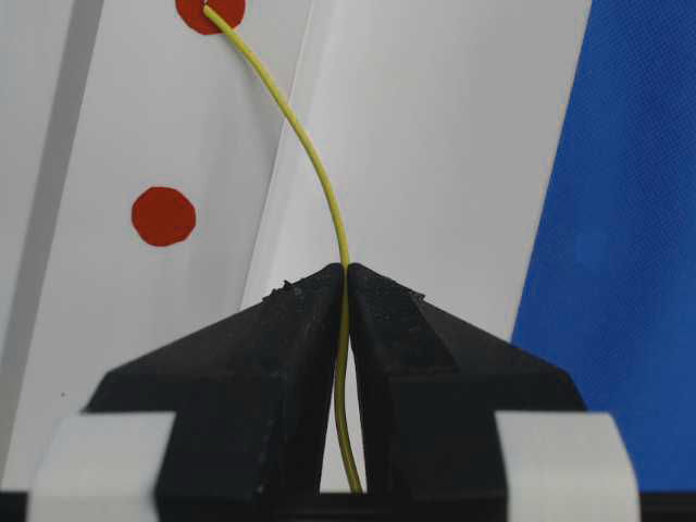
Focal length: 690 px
Q1. Report the depth value at the surface at (448, 197). Give it in millimetres. Roughly is fine.
A1. 221 millimetres

Q2. camera to the surface at (73, 146) distance pls
Give it in millimetres. Roughly is fine.
A2. 176 millimetres

Q3. Please tell me the depth of the surface at (502, 117) as seen from the camera. Give it in millimetres. Roughly is fine.
A3. 221 millimetres

Q4. Need the farther of the surface at (35, 168) and the surface at (321, 298) from the camera.
A4. The surface at (35, 168)

Q5. How far off is the surface at (306, 127) from whoever took this picture in millimetres? Roughly is fine.
A5. 212 millimetres

Q6. Work out how far the surface at (294, 67) is from the camera's viewpoint. Give it in millimetres. Roughly is fine.
A6. 185 millimetres

